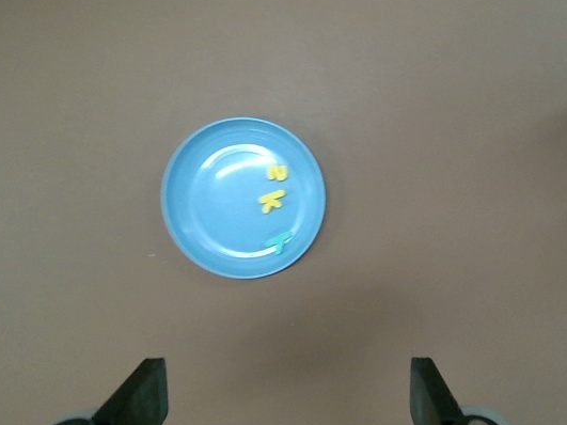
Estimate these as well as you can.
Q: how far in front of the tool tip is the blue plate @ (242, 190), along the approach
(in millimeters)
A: 365 mm
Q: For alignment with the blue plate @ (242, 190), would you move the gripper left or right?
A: Left
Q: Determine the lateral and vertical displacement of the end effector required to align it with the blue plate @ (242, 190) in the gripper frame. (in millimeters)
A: 83 mm left, then 56 mm up
